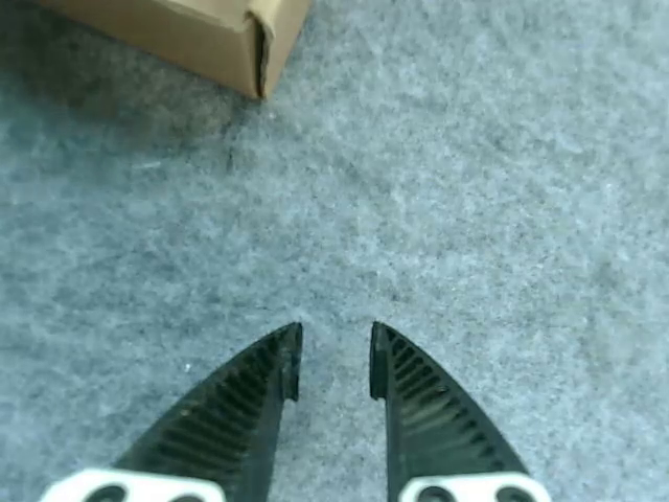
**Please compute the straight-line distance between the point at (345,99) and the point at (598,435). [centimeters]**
12.7 cm

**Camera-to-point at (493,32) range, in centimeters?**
15.1 cm

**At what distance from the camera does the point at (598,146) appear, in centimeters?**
15.2 cm

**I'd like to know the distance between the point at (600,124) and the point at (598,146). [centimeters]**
0.8 cm

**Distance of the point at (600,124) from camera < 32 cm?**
yes

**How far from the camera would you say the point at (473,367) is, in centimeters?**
13.9 cm

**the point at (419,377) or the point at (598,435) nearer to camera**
the point at (419,377)

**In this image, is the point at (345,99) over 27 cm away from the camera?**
no

